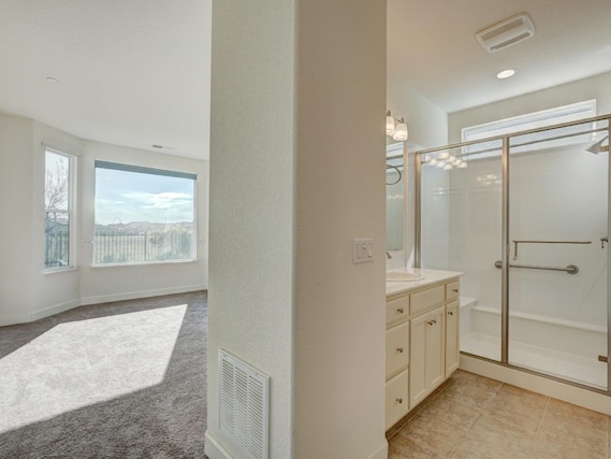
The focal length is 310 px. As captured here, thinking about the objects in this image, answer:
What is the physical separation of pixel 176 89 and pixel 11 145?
8.27ft

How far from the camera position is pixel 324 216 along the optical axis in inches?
51.9

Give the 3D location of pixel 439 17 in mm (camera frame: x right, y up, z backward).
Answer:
(966, 1526, -2217)

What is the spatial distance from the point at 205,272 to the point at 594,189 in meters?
6.05

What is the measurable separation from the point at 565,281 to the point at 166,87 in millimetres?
4548

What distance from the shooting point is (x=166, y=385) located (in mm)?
2468

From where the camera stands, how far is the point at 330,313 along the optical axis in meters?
1.35

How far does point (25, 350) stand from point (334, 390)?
3.47m

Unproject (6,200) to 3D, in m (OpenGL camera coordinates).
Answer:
(-3.76, 0.37, -3.84)

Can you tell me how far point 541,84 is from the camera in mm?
3224

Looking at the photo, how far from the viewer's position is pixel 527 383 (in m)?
2.49

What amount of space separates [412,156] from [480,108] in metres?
1.38

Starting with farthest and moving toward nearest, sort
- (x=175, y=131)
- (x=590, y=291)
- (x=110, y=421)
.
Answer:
1. (x=175, y=131)
2. (x=590, y=291)
3. (x=110, y=421)

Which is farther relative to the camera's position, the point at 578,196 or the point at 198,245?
the point at 198,245

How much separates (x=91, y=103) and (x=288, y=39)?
11.0 ft

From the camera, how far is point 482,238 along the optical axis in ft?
11.8

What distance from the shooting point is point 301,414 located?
4.08 ft

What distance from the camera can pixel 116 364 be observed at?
280 cm

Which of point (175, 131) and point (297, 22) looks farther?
point (175, 131)

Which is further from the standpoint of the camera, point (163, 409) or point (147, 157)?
point (147, 157)

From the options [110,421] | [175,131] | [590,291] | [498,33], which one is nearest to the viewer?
[110,421]

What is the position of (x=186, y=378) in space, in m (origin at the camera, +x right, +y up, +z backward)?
(-1.01, -1.26, -2.58)

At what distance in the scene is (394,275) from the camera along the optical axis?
97.5 inches
